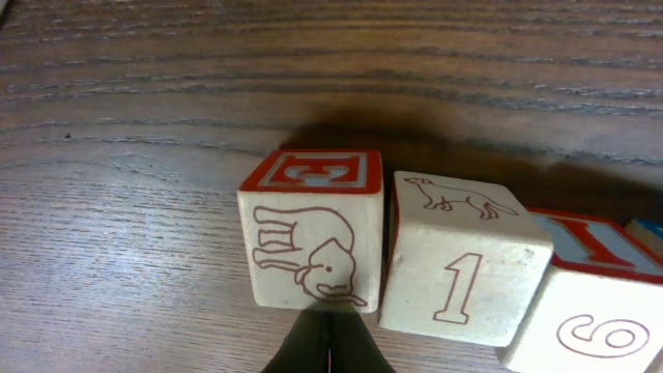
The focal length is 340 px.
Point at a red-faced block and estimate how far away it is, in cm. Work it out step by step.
Location: (309, 195)
Edge pixels: (243, 231), (381, 231)
Size in pixels = 381 − 243 = 138 px
Actual size ≈ 2.8 cm
Depth = focal length × actual size ÷ size in pixels = 340 × 2.8 ÷ 138 = 6.9 cm
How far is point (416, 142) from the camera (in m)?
0.091
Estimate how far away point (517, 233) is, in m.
0.066
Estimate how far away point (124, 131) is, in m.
0.101
